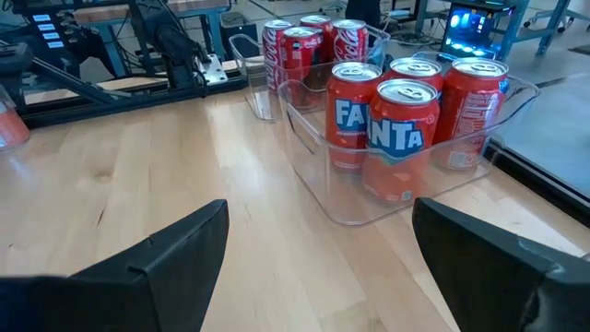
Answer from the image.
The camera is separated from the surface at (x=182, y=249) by 0.07 metres.
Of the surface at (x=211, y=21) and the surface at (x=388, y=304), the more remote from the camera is the surface at (x=211, y=21).
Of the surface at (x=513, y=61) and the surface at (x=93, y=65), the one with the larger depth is the surface at (x=513, y=61).
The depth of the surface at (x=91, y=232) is 0.33 metres.
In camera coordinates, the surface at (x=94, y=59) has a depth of 2.00 metres.
